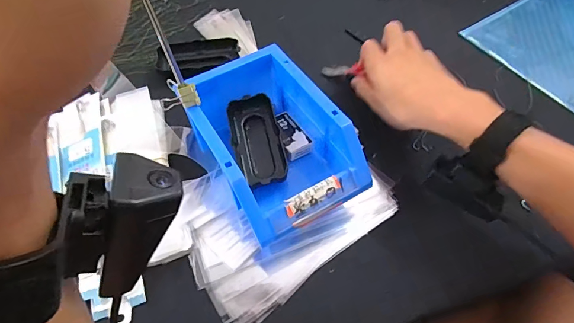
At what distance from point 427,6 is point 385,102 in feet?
1.060

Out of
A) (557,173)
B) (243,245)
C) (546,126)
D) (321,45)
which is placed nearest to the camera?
(557,173)

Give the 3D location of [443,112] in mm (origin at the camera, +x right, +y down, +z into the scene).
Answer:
(140, -44, 332)

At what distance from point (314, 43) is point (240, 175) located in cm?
31.1

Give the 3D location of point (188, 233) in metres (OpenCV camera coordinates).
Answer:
(-0.101, 0.074, 0.367)

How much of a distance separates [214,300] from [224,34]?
14.89 inches

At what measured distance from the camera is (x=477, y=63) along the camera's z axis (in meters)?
0.524

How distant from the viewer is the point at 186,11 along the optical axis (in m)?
0.584

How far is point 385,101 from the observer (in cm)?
37.6

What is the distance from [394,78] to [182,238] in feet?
0.883

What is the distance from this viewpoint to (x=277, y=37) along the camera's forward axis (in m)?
0.553

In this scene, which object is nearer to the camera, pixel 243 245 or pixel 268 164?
pixel 243 245

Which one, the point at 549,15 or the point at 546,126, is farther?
the point at 549,15

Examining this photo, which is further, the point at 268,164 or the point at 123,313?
the point at 268,164

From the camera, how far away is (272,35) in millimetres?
554

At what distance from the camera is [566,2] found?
604 millimetres

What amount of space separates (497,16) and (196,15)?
0.473m

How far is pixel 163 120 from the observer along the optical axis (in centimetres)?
44.0

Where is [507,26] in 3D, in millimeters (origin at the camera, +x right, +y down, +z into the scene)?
(333, -204, 560)

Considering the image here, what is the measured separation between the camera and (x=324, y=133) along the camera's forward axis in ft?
1.215

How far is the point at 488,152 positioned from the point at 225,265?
0.256m

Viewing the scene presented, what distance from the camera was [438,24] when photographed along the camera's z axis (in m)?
0.575

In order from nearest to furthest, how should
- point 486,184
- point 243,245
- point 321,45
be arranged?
point 486,184, point 243,245, point 321,45
